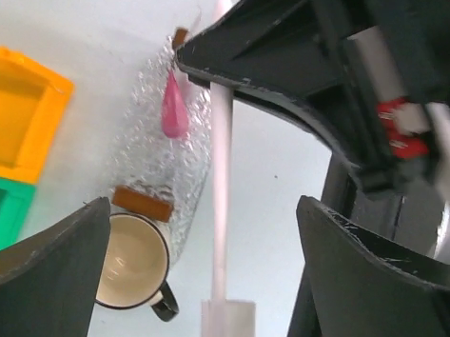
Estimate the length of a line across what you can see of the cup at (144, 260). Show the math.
Physical span: about 7.8 cm
Opposite edges: (136, 306), (152, 223)
Span in the image = sqrt((152 - 136)^2 + (306 - 223)^2) = 85 px
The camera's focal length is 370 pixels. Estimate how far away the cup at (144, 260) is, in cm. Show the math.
Depth = focal length * physical span / span in the image = 370 * 7.8 / 85 = 34.0 cm
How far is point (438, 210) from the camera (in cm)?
47.0
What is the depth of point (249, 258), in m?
0.447
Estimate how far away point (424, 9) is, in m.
0.127
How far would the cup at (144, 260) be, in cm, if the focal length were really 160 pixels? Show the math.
Depth = focal length * physical span / span in the image = 160 * 7.8 / 85 = 14.7 cm
